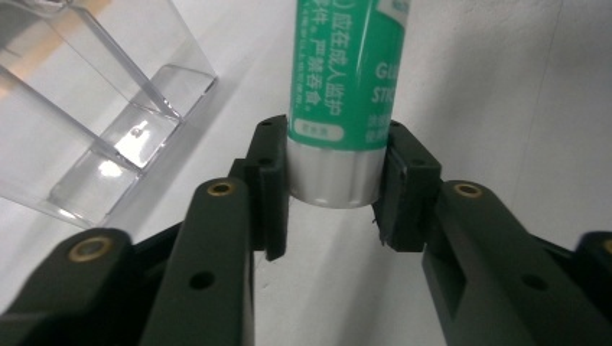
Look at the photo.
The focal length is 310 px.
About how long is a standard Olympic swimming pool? 50 metres
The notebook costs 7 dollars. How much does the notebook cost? The notebook costs 7 dollars.
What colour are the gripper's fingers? Black
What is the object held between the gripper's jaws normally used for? It is normally used for sticking paper and other light materials together.
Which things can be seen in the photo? A glue stick, a clear plastic container and a black gripper
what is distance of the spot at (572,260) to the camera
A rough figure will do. 6 cm.
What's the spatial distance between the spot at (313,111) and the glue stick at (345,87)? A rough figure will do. 1 cm.
